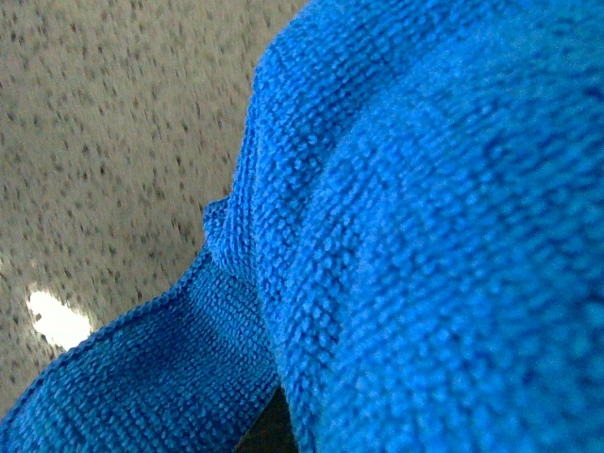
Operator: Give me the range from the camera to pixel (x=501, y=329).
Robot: 0.043 m.
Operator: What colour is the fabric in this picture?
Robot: The fabric is bright blue.
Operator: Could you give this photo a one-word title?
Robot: Cloth
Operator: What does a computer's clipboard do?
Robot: It temporarily holds whatever you copy or cut so you can paste it somewhere else.
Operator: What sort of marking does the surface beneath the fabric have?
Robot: Small dark speckles
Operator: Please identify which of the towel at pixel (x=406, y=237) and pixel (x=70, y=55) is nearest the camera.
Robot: The towel at pixel (x=406, y=237).
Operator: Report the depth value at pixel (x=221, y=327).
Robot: 0.099 m.
